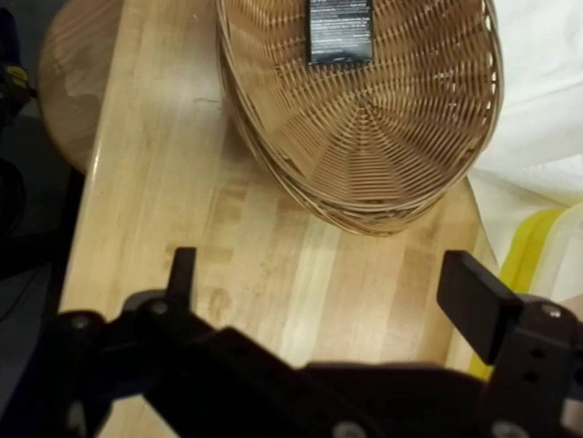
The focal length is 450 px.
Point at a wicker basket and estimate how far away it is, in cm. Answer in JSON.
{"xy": [384, 134], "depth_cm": 33.2}
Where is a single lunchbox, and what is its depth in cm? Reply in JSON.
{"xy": [533, 255], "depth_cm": 31.1}
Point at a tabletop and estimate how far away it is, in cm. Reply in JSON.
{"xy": [166, 152], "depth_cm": 35.3}
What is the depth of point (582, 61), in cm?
34.4
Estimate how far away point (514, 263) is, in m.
0.329
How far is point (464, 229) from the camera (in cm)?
35.5
